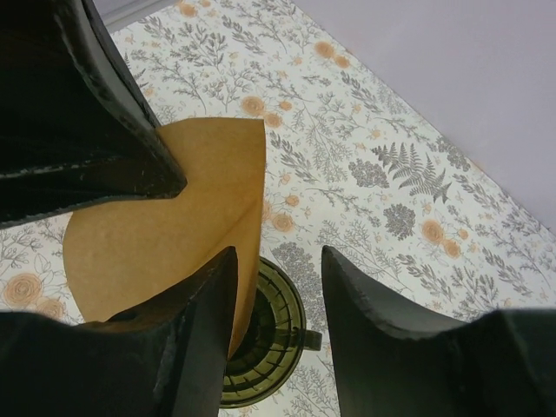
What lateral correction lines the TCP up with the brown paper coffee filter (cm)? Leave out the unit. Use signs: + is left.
6.6
